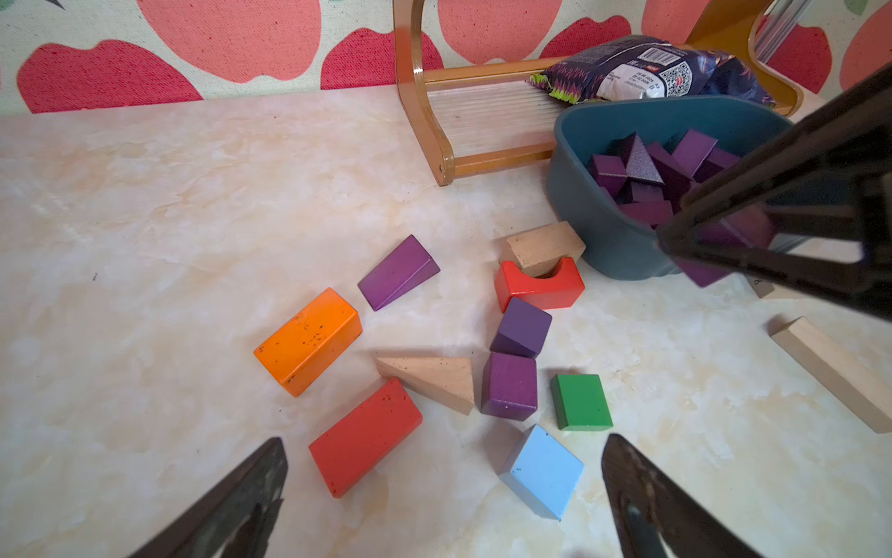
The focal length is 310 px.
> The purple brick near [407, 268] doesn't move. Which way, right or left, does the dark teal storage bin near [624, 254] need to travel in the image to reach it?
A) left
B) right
A
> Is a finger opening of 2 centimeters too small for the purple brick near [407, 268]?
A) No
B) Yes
B
